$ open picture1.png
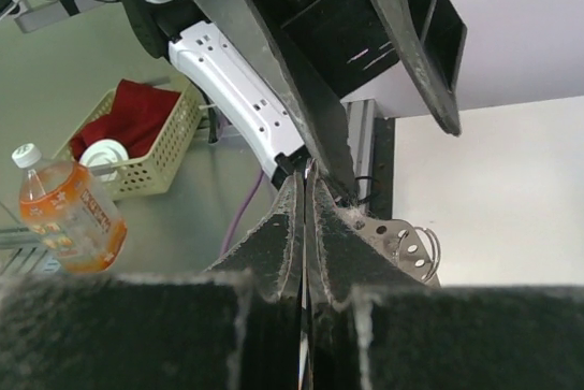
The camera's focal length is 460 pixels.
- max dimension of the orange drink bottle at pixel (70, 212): 20cm
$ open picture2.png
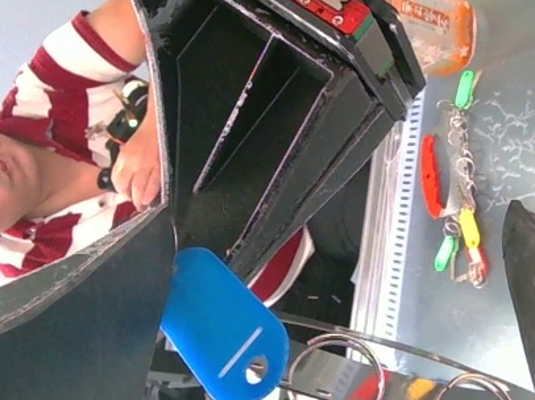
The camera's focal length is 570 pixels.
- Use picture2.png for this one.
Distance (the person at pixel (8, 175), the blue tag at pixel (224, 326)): 85cm
